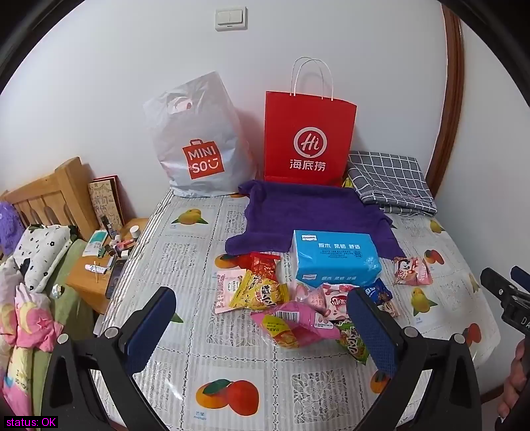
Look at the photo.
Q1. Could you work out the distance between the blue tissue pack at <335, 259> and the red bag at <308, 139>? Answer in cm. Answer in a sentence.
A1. The blue tissue pack at <335, 259> and the red bag at <308, 139> sit about 30.9 cm from each other.

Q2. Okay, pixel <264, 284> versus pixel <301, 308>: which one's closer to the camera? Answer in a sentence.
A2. Pixel <264, 284> and pixel <301, 308> differ in depth, and the closer of them is pixel <301, 308>.

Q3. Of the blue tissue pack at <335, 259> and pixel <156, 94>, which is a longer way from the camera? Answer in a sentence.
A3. Given the blue tissue pack at <335, 259> and pixel <156, 94>, the farther one from the lens is pixel <156, 94>.

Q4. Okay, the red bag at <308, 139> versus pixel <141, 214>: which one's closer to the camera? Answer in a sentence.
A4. Of pixel <141, 214> and the red bag at <308, 139>, the one nearer the lens is the red bag at <308, 139>.

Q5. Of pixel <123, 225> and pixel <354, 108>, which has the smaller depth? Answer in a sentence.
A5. Of pixel <123, 225> and pixel <354, 108>, nearest the camera position is pixel <354, 108>.

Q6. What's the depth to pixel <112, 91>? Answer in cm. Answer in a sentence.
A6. The picture puts pixel <112, 91> at a depth of 42.0 cm.

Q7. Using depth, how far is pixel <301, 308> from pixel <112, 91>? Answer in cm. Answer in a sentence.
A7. Measured in 3D, the distance from pixel <301, 308> to pixel <112, 91> is 80.7 cm.

